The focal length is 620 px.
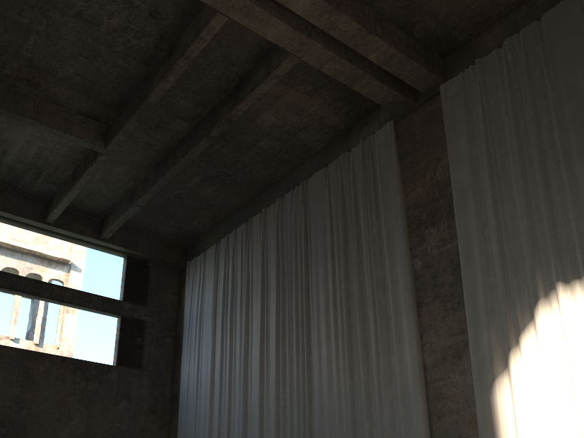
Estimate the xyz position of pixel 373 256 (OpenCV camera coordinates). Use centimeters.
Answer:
(146, 68, 1110)

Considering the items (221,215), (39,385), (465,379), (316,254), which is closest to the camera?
(465,379)

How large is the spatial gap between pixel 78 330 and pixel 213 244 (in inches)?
1109

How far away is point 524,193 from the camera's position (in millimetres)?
9038

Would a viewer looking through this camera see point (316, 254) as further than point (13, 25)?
Yes

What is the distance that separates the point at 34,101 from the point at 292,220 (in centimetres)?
561

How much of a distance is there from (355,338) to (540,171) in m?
4.11

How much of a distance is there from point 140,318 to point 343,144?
23.7 feet

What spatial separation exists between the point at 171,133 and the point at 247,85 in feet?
8.01

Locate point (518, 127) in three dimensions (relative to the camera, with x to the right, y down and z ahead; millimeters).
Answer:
(3372, -1334, 9629)

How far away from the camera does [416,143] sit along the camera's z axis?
37.7ft

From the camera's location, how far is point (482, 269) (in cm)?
919

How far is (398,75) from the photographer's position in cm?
1119

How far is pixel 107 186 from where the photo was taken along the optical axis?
15.0m

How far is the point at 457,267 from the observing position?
9806mm

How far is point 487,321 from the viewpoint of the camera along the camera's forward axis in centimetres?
879

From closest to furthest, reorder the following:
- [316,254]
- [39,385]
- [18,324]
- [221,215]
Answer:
[316,254], [39,385], [221,215], [18,324]

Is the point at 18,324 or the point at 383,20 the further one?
the point at 18,324

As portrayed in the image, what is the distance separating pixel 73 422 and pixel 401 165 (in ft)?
31.0

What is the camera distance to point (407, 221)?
36.1 ft

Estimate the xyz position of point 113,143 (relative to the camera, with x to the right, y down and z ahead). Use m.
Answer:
(-3.59, -1.49, 12.69)

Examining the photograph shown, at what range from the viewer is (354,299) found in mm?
11252

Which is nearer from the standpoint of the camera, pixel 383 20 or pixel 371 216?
pixel 383 20
